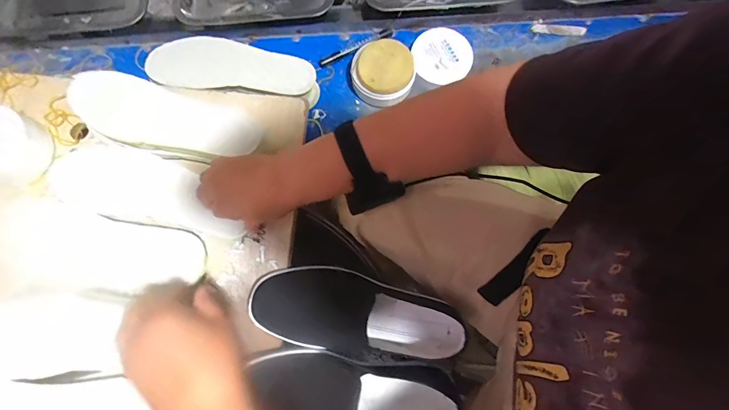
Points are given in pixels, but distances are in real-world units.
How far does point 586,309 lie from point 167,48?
636 mm

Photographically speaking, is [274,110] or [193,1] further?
[193,1]

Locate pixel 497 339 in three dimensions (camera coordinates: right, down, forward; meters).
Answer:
(0.177, 0.178, 0.449)

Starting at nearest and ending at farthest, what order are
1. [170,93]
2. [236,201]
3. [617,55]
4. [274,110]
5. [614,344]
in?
1. [614,344]
2. [617,55]
3. [236,201]
4. [170,93]
5. [274,110]

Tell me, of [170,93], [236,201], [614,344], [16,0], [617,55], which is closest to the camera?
[614,344]

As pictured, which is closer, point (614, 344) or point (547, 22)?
point (614, 344)

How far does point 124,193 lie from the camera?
436 mm

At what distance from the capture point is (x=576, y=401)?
230 millimetres

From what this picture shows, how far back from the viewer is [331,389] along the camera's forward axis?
0.373m

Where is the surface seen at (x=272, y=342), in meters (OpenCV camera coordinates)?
(-0.119, 0.178, 0.437)

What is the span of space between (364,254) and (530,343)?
0.267 metres

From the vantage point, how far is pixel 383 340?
439 mm

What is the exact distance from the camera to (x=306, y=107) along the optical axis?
524 mm

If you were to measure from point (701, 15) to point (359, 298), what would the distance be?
1.310 ft

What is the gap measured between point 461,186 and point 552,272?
19.6 cm

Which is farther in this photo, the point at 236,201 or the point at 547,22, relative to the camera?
the point at 547,22

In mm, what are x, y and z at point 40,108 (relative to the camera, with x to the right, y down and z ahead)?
(-485, -144, 505)

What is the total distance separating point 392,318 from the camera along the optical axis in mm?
450

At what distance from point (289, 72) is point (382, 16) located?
18.9cm

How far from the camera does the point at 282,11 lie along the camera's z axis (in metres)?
0.568

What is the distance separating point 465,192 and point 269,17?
0.437 meters

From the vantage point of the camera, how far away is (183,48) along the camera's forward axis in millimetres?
535

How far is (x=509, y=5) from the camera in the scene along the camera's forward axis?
1.840 ft
